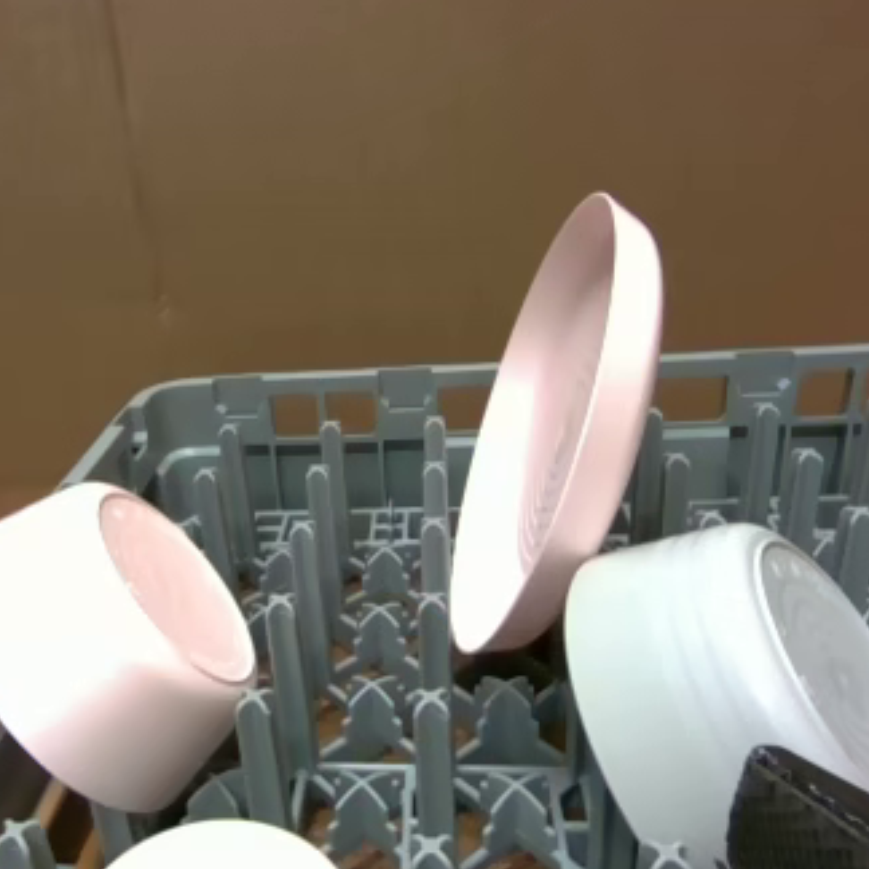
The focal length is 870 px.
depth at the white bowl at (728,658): 20.5 cm
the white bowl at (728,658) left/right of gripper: right
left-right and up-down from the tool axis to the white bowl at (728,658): right by 9.8 cm / down by 5.4 cm
